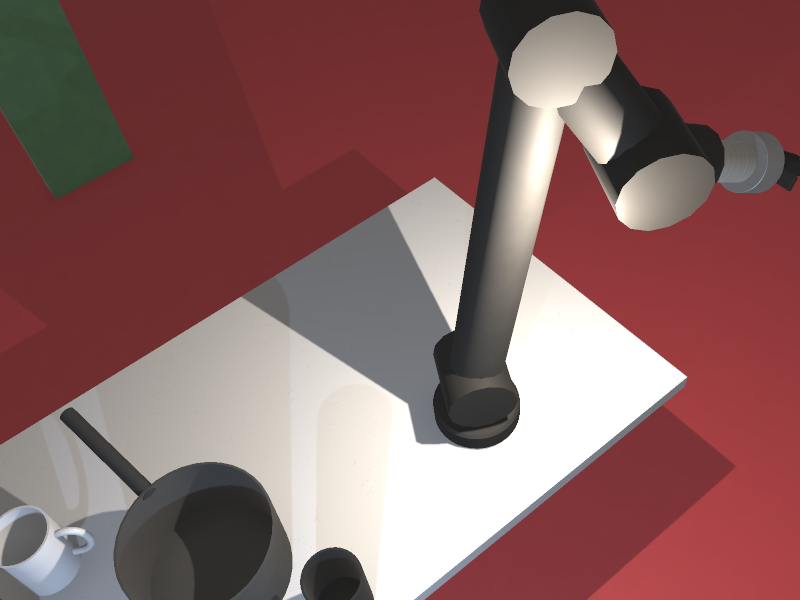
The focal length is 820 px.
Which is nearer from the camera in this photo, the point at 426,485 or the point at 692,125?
the point at 692,125

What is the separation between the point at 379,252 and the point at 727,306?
3.914 feet

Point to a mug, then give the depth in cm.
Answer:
(50, 556), 104.7 cm

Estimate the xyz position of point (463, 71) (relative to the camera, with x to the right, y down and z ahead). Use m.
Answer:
(0.230, -0.827, 2.958)

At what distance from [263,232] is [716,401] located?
140.1 centimetres

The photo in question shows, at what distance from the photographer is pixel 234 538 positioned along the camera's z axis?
1108 millimetres

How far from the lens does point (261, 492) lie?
41.37 inches

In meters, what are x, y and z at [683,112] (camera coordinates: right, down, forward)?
(0.932, -0.616, 2.684)

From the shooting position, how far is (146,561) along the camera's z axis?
1078 mm

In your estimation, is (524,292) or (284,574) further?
(524,292)

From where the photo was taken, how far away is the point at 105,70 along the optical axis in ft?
10.58

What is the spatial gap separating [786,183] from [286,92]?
239.1 centimetres

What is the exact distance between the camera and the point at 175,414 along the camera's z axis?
1.25 meters

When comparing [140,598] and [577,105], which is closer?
[577,105]

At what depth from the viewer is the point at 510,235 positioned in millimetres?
864

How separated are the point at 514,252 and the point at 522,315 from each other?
1.383 feet

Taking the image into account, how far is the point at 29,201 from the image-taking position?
9.108 feet

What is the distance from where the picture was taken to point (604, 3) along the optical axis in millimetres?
3126
